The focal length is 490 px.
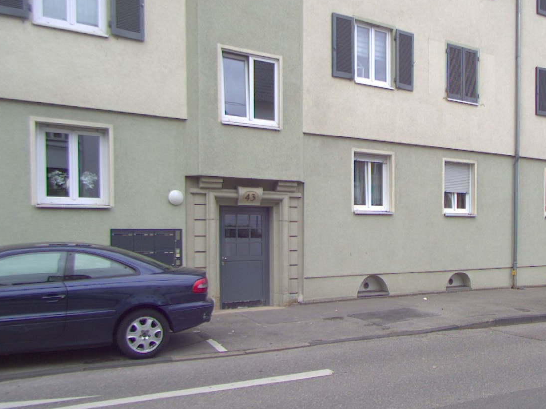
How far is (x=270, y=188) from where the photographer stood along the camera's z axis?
10.6m

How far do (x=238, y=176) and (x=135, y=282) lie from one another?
4482 mm

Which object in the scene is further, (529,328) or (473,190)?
(473,190)

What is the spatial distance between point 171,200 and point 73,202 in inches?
65.8

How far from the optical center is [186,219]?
10075 mm

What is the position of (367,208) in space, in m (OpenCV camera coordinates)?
(2.31, 0.09, 11.71)

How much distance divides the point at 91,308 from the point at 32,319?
0.60m

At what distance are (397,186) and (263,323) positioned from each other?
561 centimetres

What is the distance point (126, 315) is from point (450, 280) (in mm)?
9365

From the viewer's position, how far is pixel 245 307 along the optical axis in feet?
32.2

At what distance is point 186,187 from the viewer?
10047mm

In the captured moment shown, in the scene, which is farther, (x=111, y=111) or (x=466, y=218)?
(x=466, y=218)

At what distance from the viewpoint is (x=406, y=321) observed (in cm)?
829

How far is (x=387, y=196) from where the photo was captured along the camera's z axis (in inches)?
471

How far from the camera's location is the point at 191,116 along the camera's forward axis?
32.5ft

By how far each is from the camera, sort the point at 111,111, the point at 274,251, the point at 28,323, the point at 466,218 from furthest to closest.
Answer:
1. the point at 466,218
2. the point at 274,251
3. the point at 111,111
4. the point at 28,323

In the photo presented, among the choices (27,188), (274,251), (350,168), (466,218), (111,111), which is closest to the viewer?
(27,188)

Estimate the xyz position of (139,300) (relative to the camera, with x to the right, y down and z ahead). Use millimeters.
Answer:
(-1704, 1209, 6629)

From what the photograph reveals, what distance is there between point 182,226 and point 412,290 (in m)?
5.78

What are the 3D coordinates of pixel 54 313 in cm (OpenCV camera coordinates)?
(-250, 123, 606)

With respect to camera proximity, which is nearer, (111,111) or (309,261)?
(111,111)

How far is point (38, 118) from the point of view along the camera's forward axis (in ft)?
30.6

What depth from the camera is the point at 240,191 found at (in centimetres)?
1037
